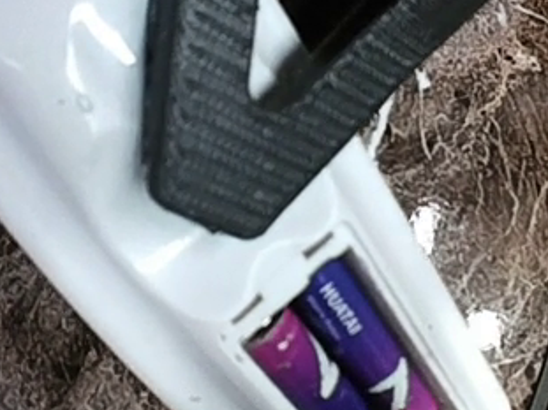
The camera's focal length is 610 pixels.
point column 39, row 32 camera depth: 2.5 inches
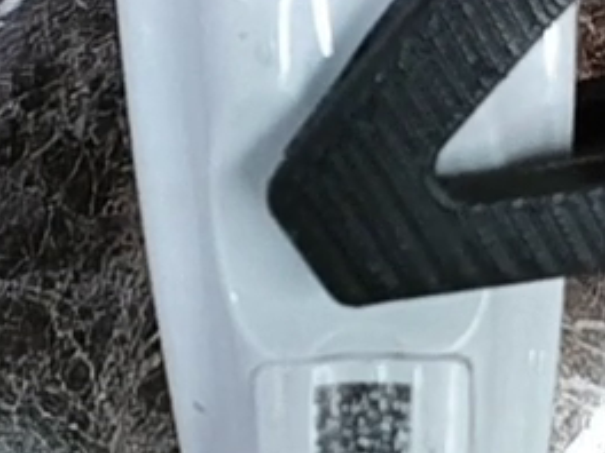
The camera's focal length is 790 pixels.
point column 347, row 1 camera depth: 2.8 inches
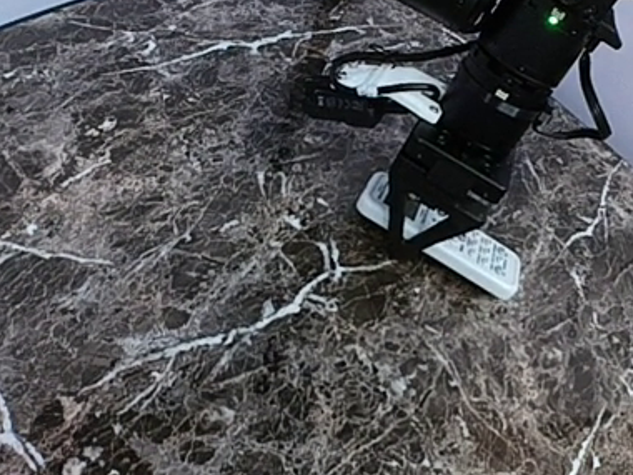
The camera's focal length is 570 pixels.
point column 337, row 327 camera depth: 14.4 inches
